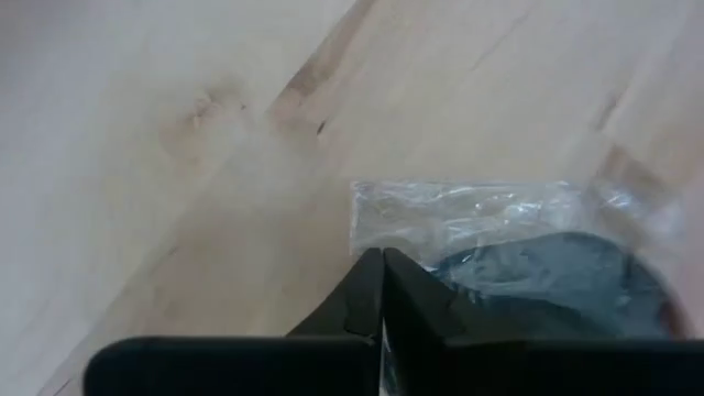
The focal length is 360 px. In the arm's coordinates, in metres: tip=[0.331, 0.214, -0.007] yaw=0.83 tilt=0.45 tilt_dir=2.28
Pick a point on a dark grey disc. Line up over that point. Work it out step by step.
Dark grey disc: at (550, 274)
Going straight down, the gripper lands at: (386, 263)
Offset right in the picture ≈ 0.055 m
Offset up in the picture ≈ -0.004 m
Picture right, in the arm's axes = (cos(yaw), sin(yaw)) = (cos(0.83), sin(0.83)) = (0.675, 0.738)
Picture up, in the arm's axes = (-sin(yaw), cos(yaw)) = (-0.738, 0.675)
Move = offset right * picture right + offset up * picture up = 0.055 * (0.675, 0.738) + (-0.004) * (-0.738, 0.675) = (0.040, 0.038) m
Target = tip + move = (0.331, 0.214) + (0.040, 0.038) = (0.371, 0.252) m
Distance to move = sqrt(0.040^2 + 0.038^2) = 0.055 m
Lined up already (within 0.02 m)? 0.055 >= 0.02, so no
